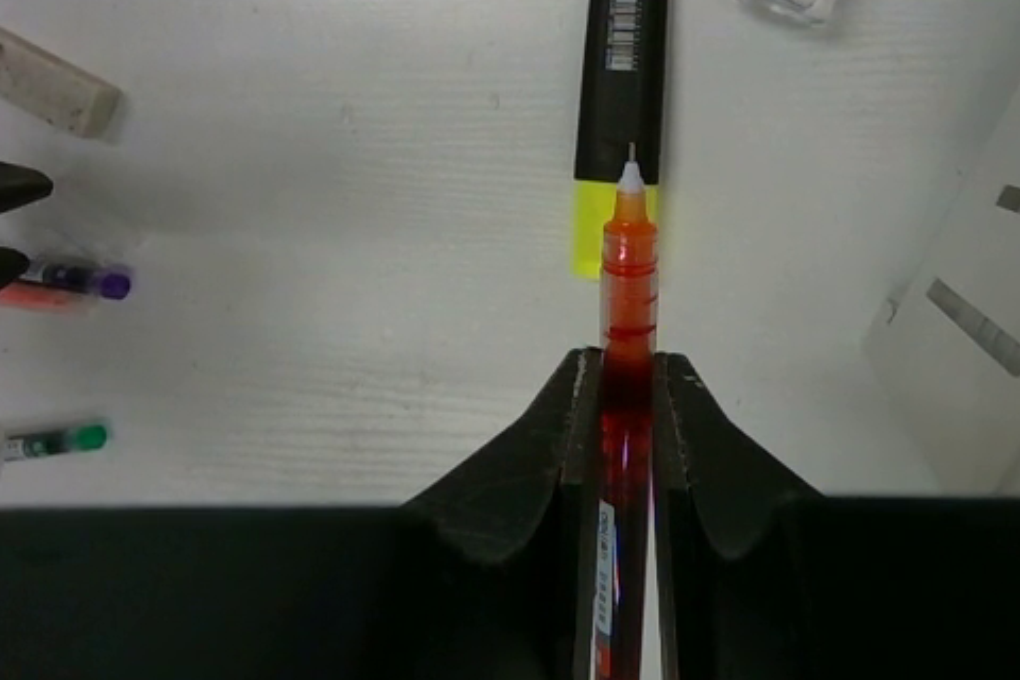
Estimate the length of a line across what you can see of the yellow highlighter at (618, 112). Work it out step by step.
Real span ≈ 2.7 cm
Opposite edges: (579, 111), (664, 115)
Span in pixels = √((664 − 579)² + (115 − 111)²) = 85 px
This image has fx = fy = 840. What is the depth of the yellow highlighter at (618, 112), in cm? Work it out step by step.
Distance from the camera = focal length × real span / span in pixels = 840 × 2.7 / 85 = 26.7 cm
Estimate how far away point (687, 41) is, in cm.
27.0
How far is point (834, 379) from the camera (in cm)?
28.3
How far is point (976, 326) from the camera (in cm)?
19.6
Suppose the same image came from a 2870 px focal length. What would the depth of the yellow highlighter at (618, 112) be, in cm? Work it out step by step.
Distance from the camera = focal length × real span / span in pixels = 2870 × 2.7 / 85 = 91.2 cm
